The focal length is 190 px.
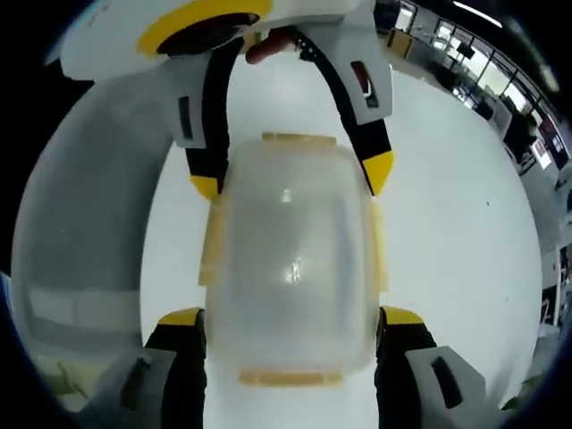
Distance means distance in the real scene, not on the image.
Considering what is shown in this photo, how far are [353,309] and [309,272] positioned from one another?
0.158 ft

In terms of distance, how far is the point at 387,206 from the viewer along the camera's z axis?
208 mm

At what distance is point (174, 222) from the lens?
19.2 cm

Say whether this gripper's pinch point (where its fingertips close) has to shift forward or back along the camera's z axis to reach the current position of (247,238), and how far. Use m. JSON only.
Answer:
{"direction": "forward", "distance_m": 0.030}

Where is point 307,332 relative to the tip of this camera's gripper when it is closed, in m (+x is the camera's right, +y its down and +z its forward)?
(0.003, 0.032, 0.001)

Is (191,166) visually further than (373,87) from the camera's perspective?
Yes

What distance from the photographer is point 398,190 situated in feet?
0.712

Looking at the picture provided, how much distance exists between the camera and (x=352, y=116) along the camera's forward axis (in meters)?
0.081

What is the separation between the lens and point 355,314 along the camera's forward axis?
0.433 feet

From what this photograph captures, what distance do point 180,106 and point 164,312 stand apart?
194 millimetres

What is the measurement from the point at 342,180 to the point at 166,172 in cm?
22.8

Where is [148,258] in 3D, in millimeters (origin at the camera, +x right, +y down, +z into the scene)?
(-165, 45, 175)

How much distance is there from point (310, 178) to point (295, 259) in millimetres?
78

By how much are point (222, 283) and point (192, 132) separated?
11.6 cm

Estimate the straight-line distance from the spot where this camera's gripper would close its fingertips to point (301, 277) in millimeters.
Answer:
21

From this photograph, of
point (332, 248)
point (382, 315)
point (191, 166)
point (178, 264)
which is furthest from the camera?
point (178, 264)

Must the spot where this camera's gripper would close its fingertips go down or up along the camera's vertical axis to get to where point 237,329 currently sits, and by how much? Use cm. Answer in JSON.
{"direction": "down", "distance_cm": 3.2}

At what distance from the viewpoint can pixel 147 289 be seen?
162mm

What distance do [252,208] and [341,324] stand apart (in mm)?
125

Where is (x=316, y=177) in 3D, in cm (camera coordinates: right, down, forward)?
(2.7, -4.1, 17.8)

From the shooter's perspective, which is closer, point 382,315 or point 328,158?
point 382,315

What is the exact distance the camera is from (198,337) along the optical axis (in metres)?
0.069

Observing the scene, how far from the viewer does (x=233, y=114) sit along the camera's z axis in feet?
0.855

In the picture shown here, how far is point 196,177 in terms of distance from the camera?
122mm

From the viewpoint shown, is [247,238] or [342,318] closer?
[342,318]

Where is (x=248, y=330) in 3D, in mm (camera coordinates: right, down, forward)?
(-32, 87, 130)

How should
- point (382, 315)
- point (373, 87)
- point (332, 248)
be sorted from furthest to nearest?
1. point (332, 248)
2. point (382, 315)
3. point (373, 87)
